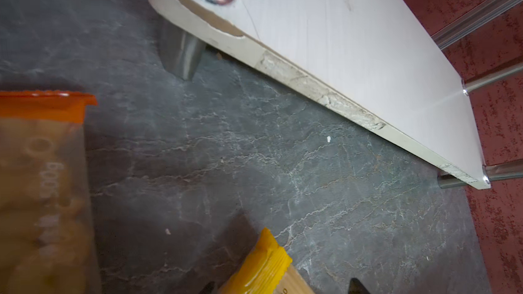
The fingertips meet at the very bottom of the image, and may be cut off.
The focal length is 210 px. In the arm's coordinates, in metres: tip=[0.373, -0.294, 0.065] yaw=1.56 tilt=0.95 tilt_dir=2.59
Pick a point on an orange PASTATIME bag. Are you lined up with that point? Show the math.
Orange PASTATIME bag: pixel (44, 272)
Where the gripper would land, going straight down: (252, 283)
Offset right in the image ≈ -0.082 m
Offset up in the image ≈ 0.011 m
Image right, in the arm's axes = (cos(yaw), sin(yaw)) = (cos(1.56), sin(1.56)) = (0.011, 1.000)
Image up, in the arm's axes = (-sin(yaw), cos(yaw)) = (-1.000, 0.011)
Move = offset right · image right + offset up · image up = -0.082 · (0.011, 1.000) + 0.011 · (-1.000, 0.011) = (-0.012, -0.082) m
Target = tip + move = (0.373, -0.294) + (-0.012, -0.082) = (0.361, -0.376) m
Length of the move = √((-0.012)² + (-0.082)²) = 0.083 m
Lined up (within 0.02 m)? 0.083 ≥ 0.02, so no
